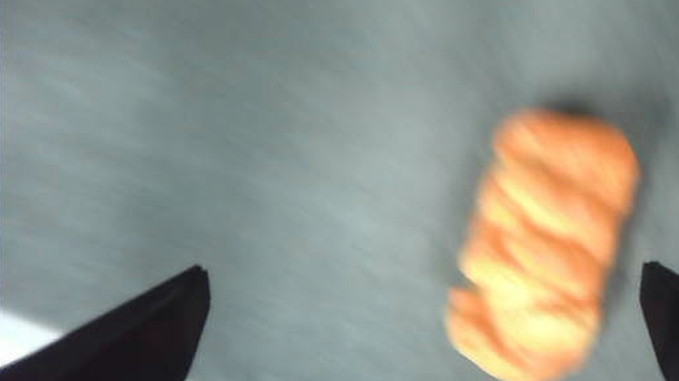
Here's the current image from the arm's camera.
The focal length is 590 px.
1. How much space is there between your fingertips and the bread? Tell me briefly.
Close to 4.6 in.
